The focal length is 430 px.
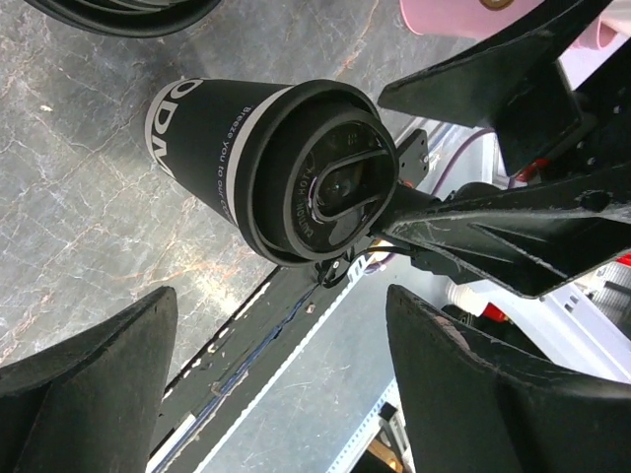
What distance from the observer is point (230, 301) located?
1.193 feet

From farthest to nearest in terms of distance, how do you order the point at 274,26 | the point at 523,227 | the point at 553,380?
the point at 274,26 > the point at 523,227 > the point at 553,380

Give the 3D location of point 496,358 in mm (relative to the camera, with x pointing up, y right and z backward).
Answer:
(-24, 35, -85)

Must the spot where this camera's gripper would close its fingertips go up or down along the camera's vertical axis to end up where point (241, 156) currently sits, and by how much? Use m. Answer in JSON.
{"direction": "up", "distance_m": 0.052}

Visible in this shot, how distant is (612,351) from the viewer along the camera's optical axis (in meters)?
0.389

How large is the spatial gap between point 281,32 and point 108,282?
0.675 ft

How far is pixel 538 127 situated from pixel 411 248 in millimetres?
205

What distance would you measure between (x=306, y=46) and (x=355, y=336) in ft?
1.273

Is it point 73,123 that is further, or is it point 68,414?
point 73,123

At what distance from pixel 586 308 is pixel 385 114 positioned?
0.256 m

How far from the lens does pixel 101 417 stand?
0.082 m

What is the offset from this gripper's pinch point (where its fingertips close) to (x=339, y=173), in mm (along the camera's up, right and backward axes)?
(47, 23, -43)

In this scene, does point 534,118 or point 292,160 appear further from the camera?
point 534,118

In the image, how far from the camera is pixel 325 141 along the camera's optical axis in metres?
0.178

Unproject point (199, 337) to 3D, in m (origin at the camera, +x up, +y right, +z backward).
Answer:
(-0.085, -0.098, -0.352)

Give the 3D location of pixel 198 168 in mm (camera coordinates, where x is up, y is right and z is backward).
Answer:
(32, -54, -194)

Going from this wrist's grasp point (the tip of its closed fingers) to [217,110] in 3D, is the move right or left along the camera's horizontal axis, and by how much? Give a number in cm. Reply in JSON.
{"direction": "left", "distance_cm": 3.2}

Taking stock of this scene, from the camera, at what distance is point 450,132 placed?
0.557 metres

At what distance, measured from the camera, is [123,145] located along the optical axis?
23.9 centimetres

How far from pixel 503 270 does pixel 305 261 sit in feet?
0.312

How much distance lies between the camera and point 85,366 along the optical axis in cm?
7.7

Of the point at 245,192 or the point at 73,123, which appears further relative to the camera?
the point at 73,123

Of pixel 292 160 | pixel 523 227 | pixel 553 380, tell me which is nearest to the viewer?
pixel 553 380

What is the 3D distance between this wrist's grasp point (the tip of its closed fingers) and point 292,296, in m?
0.283

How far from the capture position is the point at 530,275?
208mm

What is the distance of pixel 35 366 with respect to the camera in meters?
0.076

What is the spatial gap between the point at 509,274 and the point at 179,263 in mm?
214
